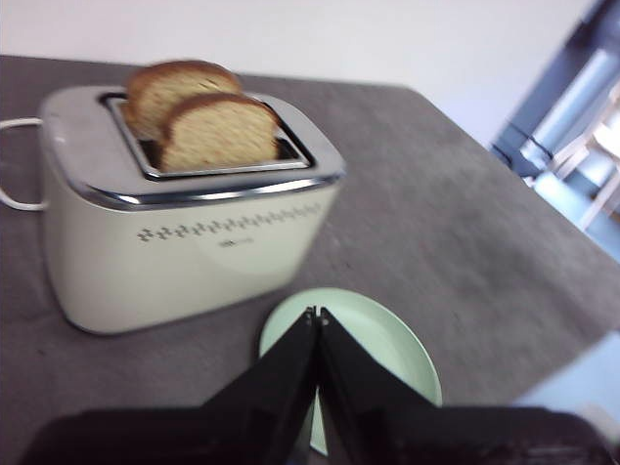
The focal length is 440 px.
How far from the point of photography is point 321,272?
583 millimetres

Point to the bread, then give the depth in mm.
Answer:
(219, 135), 363 mm

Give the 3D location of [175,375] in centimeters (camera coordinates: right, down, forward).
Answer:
(-12.5, 13.4, 41.7)

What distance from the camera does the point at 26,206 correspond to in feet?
1.619

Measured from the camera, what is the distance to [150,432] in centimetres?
5.4

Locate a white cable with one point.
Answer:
(20, 206)

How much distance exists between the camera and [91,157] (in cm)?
32.1

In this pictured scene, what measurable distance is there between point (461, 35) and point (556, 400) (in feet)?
3.373

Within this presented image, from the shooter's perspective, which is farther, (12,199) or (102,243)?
(12,199)

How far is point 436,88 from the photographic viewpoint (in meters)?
1.363

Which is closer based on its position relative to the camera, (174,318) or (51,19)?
(174,318)

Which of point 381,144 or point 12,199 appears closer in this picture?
point 12,199

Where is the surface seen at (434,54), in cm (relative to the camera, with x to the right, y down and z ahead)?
(34.8, -49.9, 124.2)

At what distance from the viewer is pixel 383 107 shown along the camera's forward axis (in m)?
1.089

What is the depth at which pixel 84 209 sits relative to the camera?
30.7 centimetres

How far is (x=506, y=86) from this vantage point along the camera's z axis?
156.7cm

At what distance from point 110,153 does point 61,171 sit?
0.036 m

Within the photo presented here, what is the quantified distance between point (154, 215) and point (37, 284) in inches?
7.90

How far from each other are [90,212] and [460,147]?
0.941m
